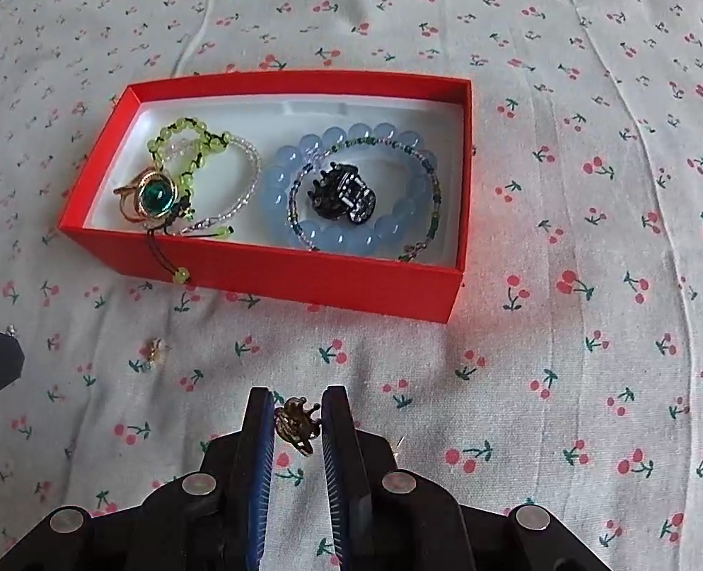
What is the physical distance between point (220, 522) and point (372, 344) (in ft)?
0.405

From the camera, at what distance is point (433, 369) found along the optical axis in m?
0.178

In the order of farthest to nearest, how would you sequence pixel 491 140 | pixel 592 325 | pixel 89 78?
pixel 89 78, pixel 491 140, pixel 592 325

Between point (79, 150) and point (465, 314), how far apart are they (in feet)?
0.876

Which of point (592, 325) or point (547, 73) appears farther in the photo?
point (547, 73)

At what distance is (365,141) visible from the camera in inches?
6.87

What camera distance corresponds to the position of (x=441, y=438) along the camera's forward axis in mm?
165

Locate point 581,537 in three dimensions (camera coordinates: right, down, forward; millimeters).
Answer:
(98, 101, 139)

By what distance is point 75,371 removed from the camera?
0.190 metres

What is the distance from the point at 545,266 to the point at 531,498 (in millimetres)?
102

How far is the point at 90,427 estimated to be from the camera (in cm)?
18.0

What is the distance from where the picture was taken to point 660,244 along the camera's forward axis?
0.183 metres

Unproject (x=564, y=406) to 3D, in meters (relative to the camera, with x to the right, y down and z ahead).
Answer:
(0.090, 0.050, 0.163)

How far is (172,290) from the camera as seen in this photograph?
0.208 meters

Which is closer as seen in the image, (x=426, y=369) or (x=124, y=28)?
(x=426, y=369)

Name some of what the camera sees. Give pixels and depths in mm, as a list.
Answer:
- cherry-print sheet (615, 90): 224 mm

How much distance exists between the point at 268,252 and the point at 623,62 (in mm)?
282

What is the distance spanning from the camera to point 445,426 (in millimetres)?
166
